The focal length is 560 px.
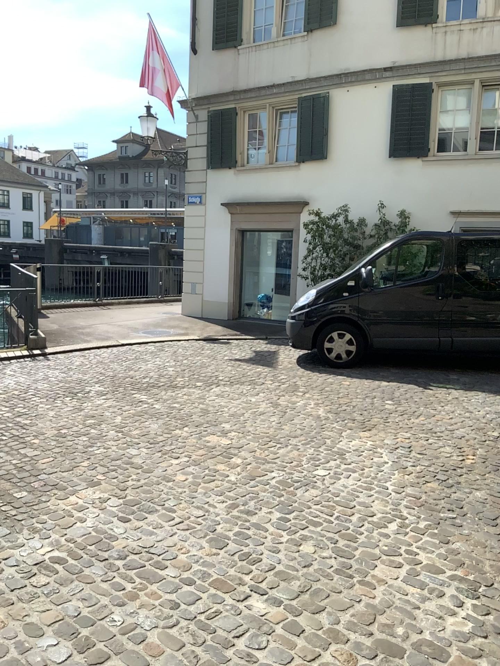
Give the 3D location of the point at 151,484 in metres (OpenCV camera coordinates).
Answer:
(-0.65, 0.99, 3.63)

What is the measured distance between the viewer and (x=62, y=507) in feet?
10.7

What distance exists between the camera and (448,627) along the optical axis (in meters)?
2.26

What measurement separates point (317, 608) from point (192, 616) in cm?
53

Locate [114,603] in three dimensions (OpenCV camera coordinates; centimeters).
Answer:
(-58, 116, 238)

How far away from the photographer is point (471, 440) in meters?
4.68

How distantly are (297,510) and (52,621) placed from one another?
1499 mm

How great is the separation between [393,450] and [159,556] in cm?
226

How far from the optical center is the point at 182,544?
2.89 meters

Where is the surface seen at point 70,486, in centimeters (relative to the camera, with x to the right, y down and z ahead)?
(-115, 99, 355)

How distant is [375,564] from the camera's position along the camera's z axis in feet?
8.94

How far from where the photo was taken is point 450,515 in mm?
3305

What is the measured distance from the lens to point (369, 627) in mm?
2256

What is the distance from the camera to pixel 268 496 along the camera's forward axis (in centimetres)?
347

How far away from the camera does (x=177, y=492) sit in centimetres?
353
